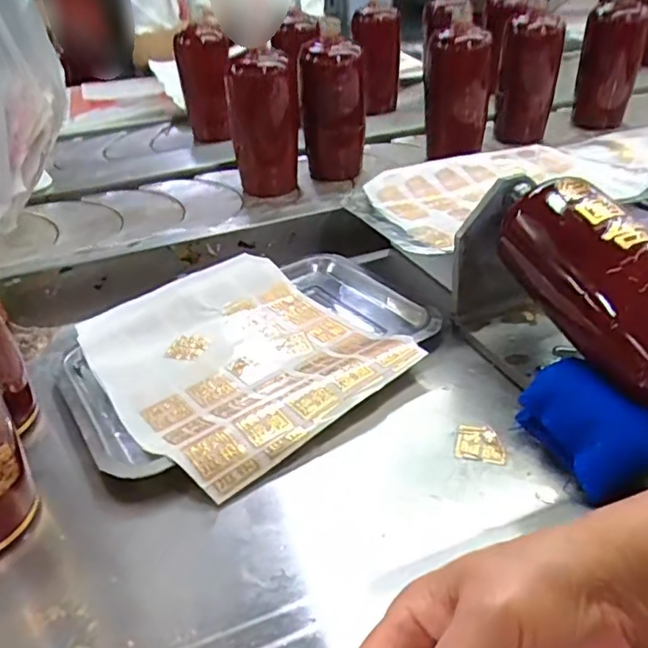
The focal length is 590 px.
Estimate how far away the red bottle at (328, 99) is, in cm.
85.2
